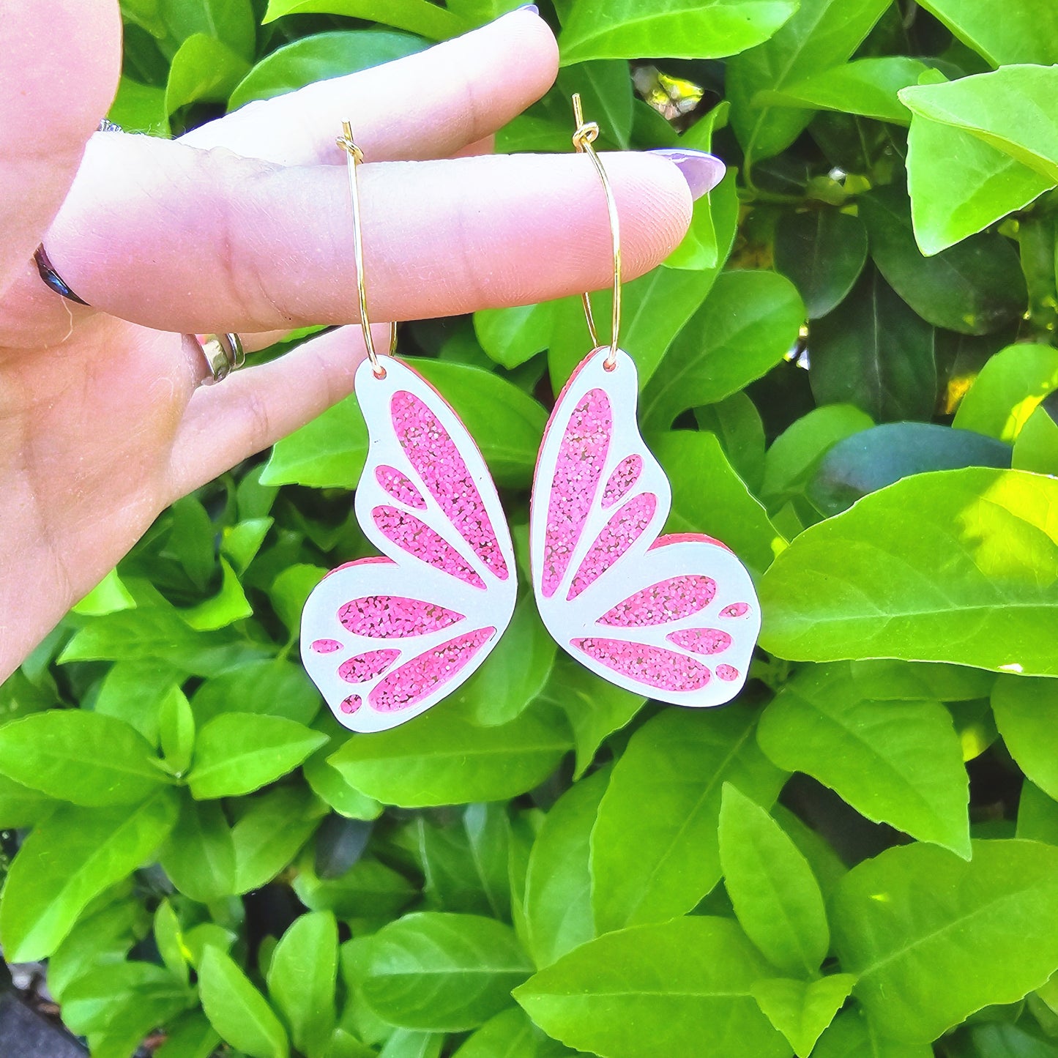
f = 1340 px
camera-to-glossy leaf at pixel [451, 756] distance ... 17.1 cm
measured depth of the green leaf at pixel [468, 400] ... 16.7 cm
the glossy leaf at pixel [451, 756] / the green leaf at pixel [468, 400] distance ... 4.5 cm
the green leaf at pixel [468, 400] measured width ... 1.9 cm
the pink glitter inlay at pixel [575, 485] real width ... 0.5 cm
direct distance the pink glitter inlay at pixel [575, 485]–the gold hoop earring wire at pixel [586, 148] ... 3.7 cm
